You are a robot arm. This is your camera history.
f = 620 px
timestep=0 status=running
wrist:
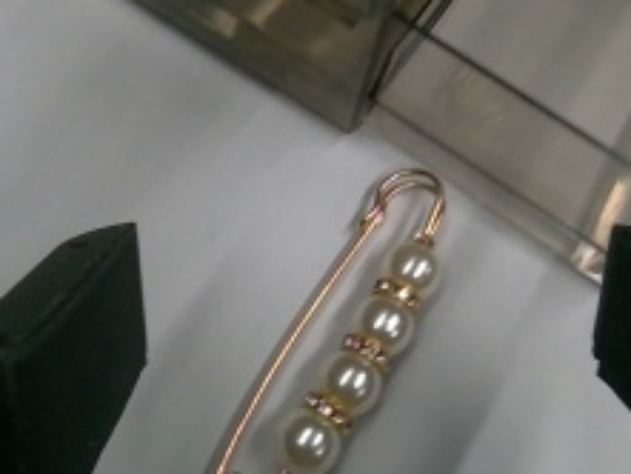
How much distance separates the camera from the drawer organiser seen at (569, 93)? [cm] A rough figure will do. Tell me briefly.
I'd say 15 centimetres.

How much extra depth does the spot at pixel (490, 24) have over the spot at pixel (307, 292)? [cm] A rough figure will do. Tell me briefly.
Just about 3 centimetres.

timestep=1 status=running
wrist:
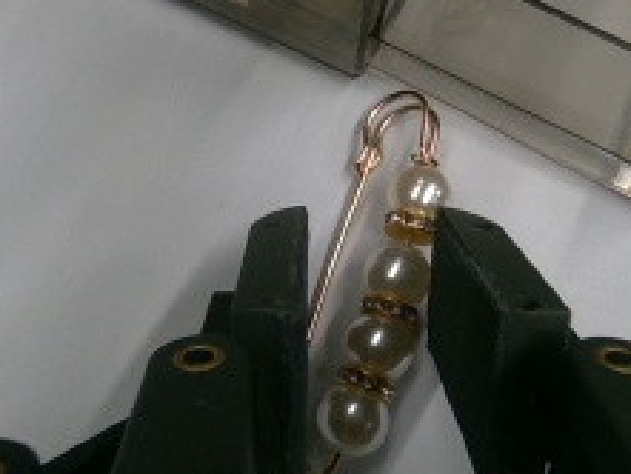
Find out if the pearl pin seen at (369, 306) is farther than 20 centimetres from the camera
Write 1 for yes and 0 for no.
0

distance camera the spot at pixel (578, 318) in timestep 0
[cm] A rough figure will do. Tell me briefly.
It's 13 centimetres away.

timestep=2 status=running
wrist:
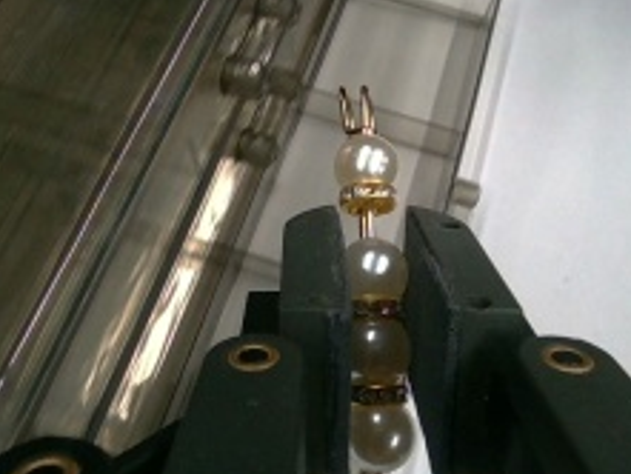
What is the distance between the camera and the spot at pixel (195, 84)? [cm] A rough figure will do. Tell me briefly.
Somewhere near 14 centimetres.

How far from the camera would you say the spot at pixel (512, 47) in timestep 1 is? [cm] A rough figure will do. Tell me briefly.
About 11 centimetres from the camera.

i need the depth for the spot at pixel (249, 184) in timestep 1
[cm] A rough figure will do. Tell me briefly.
About 12 centimetres from the camera.

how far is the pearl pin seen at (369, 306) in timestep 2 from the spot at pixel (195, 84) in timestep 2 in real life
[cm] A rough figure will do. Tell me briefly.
About 7 centimetres.

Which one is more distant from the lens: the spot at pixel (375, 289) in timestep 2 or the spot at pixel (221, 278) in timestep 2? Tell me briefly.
the spot at pixel (221, 278) in timestep 2

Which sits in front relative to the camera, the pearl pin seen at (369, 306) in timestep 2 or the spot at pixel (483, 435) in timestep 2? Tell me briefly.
Pretty sure it's the spot at pixel (483, 435) in timestep 2.

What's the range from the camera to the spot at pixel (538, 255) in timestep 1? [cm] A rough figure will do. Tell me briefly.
Around 12 centimetres.

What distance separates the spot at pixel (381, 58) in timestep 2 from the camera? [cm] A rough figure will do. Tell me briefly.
The depth is 27 centimetres.

